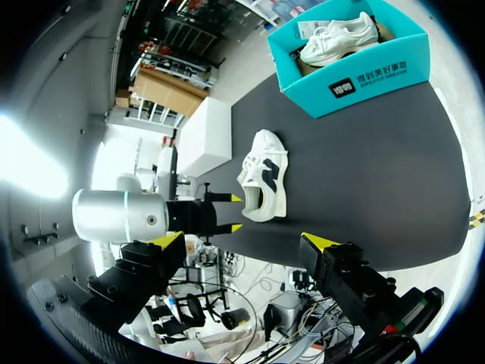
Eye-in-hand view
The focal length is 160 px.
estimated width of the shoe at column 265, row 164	0.131 meters
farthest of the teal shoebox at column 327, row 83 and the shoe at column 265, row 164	the shoe
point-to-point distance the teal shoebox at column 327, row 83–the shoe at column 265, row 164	0.271 meters
